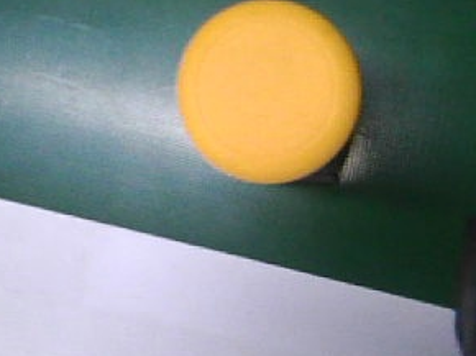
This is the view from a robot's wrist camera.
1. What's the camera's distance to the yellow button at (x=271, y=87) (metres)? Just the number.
0.151
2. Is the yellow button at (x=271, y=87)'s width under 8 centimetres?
yes
